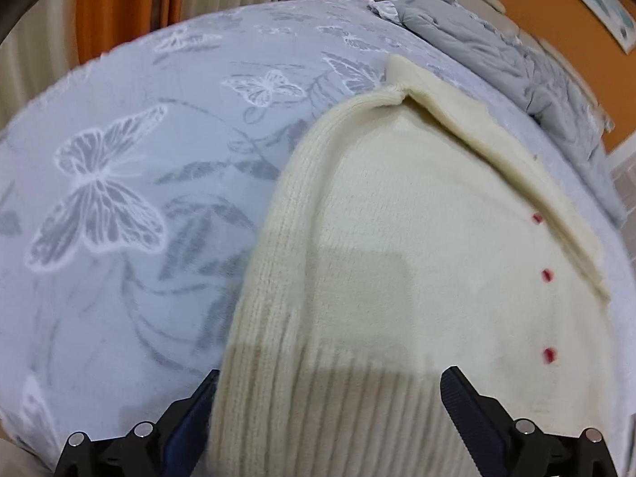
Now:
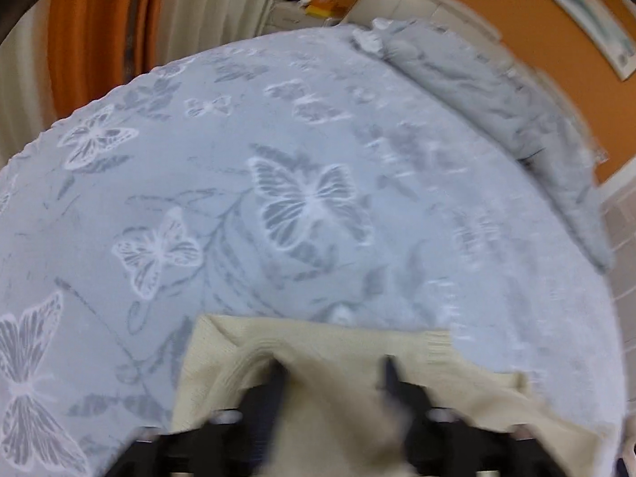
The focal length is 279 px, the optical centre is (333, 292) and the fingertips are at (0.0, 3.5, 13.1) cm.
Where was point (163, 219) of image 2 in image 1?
[267, 73]
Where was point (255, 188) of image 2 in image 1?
[335, 71]
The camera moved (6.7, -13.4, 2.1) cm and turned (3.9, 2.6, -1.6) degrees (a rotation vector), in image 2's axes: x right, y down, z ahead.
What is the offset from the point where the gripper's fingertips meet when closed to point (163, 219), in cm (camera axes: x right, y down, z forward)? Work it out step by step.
Same point in image 1: (267, 73)
Lens distortion: too large to triangulate
Depth by eye ≈ 18.2 cm
Right of the camera ≈ -13.2 cm
Down from the camera ≈ -5.7 cm
Offset = (right, down, depth) − fingertips = (-13.2, -5.7, 18.2) − (0.0, 3.5, 13.1) = (-13.2, -9.2, 5.1) cm
Is that point where the fingertips would close? no
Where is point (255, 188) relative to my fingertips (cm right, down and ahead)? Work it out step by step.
Same point in image 1: (335, 71)
Lens distortion: too large to triangulate
Depth by eye ≈ 22.9 cm
Right of the camera ≈ -6.9 cm
Down from the camera ≈ -9.2 cm
Offset = (right, down, depth) − fingertips = (-6.9, -9.2, 22.9) − (0.0, 3.5, 13.1) = (-6.9, -12.7, 9.8) cm
Is that point where the fingertips would close? no
